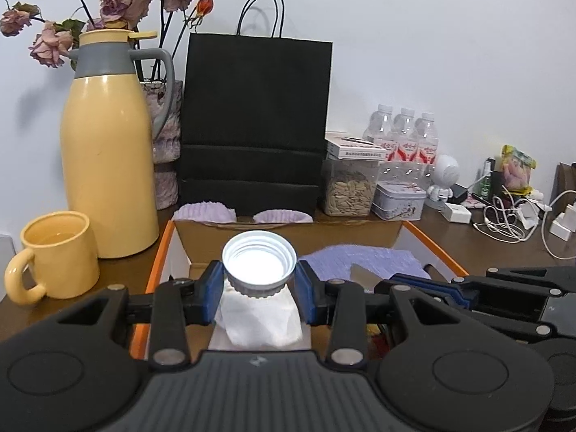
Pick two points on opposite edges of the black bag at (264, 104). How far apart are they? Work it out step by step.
True size ≈ 25.0 cm
Edges: (183, 99), (326, 108)
Size in the image = √((326 − 183)² + (108 − 99)²) = 143 px
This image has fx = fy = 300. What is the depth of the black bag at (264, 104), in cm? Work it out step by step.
Depth = focal length × true size / size in the image = 300 × 25.0 / 143 = 52.4 cm
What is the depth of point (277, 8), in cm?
53.6
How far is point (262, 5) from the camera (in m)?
0.536
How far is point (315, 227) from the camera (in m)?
0.390
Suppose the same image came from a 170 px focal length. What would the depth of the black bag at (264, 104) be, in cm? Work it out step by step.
Depth = focal length × true size / size in the image = 170 × 25.0 / 143 = 29.7 cm
